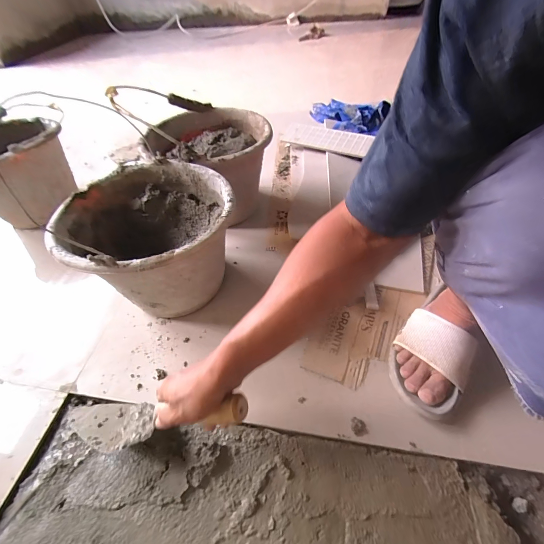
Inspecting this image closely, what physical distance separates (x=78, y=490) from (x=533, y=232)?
22.24 inches

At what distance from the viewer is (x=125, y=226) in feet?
1.826

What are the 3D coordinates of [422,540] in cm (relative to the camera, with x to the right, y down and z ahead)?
(17.8, 31.9, 33.7)

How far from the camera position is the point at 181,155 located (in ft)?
1.727

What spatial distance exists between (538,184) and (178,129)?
0.727 meters

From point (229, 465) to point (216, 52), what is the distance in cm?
232.2

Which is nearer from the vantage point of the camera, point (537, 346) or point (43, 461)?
point (537, 346)

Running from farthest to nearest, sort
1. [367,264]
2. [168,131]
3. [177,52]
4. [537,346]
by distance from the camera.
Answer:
1. [177,52]
2. [168,131]
3. [367,264]
4. [537,346]

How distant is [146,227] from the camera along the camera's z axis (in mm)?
563

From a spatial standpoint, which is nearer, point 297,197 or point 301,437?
point 301,437

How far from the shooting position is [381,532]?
0.342m

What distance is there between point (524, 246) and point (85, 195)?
1.984 ft

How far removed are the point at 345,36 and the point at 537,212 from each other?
2.217 metres

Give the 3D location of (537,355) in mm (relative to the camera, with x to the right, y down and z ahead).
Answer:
(164, 51, 175)

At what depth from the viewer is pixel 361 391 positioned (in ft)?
1.445

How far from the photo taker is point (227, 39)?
199.5cm

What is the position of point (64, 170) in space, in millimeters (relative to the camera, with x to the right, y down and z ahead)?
(-548, -268, 750)

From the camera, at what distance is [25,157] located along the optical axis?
647mm

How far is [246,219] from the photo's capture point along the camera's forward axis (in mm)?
708

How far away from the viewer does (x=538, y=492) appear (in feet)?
1.246

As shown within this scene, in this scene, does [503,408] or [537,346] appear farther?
[503,408]

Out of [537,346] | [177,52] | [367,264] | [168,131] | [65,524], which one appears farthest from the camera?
[177,52]

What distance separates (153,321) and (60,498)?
0.270 m
